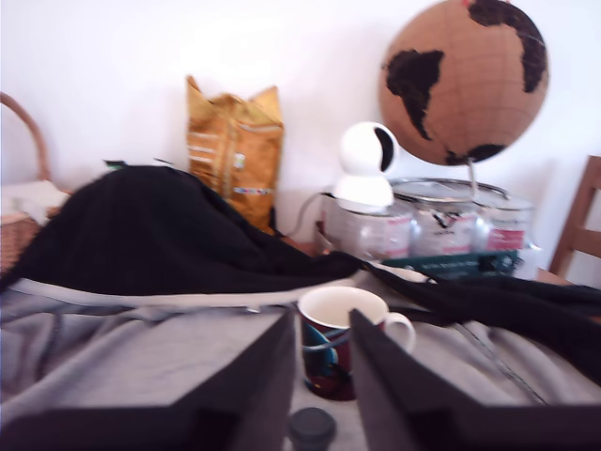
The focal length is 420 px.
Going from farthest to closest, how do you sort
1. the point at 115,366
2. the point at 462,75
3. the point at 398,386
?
the point at 462,75
the point at 115,366
the point at 398,386

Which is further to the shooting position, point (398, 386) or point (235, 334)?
point (235, 334)

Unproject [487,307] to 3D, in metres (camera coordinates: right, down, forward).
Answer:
(0.208, 0.095, 0.482)

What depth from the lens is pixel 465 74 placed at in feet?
1.95

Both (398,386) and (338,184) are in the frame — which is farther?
(338,184)

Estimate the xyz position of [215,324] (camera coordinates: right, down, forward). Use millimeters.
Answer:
(-101, 116, 488)

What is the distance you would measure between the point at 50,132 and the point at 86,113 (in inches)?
2.52

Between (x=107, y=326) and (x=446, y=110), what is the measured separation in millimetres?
520

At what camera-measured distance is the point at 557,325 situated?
1.528 ft

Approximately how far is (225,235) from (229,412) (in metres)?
0.48

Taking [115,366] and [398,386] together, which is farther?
[115,366]

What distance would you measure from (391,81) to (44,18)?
0.52 meters

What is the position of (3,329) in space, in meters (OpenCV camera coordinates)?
(-0.278, 0.098, 0.394)

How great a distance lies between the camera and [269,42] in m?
0.70

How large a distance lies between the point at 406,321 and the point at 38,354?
13.25 inches

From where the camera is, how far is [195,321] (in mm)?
493

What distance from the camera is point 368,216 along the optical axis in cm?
57.6

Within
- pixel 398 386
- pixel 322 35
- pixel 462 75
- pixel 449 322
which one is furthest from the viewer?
pixel 322 35

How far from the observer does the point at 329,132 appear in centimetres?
77.6

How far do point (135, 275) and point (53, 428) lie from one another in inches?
18.12

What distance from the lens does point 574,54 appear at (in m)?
0.79

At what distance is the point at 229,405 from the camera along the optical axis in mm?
79

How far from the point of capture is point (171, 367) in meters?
0.41
